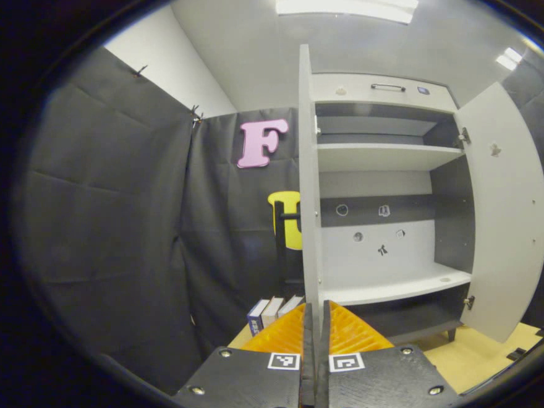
1. What's the range from the camera to the spot at pixel (437, 110)? No need to be exact.
41cm.
2. depth of the spot at pixel (277, 159) relative to the spot at pixel (416, 338), how much more
No need to be exact.
66cm.
3. how far between the spot at pixel (416, 338) and the spot at pixel (277, 66)
No need to be exact.
283cm.
4. Which of the spot at pixel (339, 264) or the spot at pixel (260, 110) is the shorter distance from the camera?
The spot at pixel (339, 264).
